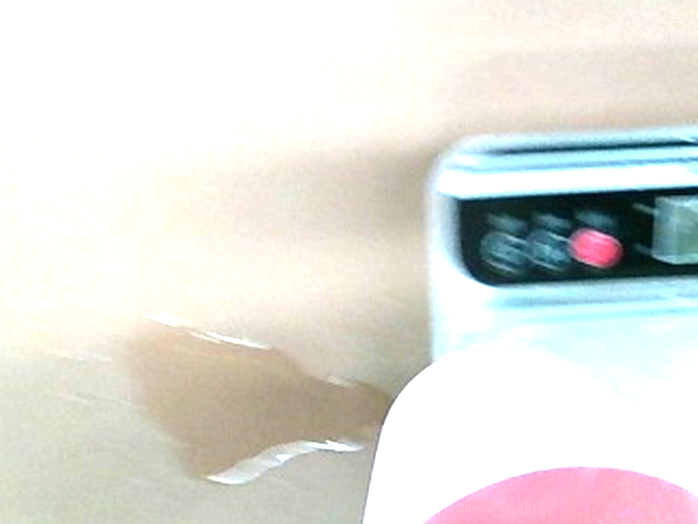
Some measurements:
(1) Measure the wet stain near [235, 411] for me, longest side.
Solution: 90 mm.
